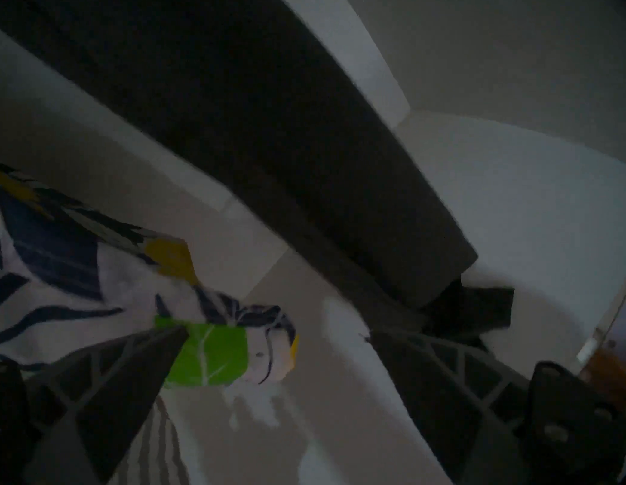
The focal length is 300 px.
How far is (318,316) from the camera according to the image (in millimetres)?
528

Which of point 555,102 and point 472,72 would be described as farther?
point 472,72

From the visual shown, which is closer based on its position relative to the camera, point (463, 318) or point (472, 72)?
point (463, 318)

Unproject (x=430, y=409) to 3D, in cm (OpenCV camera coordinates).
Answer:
(3.5, 4.9, 8.2)

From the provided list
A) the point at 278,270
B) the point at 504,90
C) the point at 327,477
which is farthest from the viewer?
the point at 278,270

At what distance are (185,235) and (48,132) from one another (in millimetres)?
288

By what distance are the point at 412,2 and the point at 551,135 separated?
298 millimetres

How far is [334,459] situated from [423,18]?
2.167 ft

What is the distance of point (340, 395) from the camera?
424mm

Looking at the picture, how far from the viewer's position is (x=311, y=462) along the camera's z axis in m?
0.389

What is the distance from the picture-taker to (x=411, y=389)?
9.3cm

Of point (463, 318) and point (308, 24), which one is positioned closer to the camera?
point (463, 318)

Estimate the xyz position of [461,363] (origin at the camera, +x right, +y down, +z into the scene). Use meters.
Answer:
(0.043, 0.034, 0.082)

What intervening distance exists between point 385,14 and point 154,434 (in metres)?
0.766

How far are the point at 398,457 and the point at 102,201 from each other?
589 mm

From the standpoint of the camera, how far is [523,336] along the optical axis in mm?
330

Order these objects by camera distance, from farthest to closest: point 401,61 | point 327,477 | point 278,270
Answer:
point 278,270 > point 401,61 > point 327,477

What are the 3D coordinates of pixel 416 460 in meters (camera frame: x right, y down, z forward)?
(0.130, 0.261, 0.322)

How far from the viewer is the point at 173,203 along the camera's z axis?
51.3 centimetres

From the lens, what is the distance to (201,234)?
56.6 centimetres

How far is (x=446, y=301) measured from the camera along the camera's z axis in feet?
1.248

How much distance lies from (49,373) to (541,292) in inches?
17.70

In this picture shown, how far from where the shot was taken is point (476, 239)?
0.430 metres
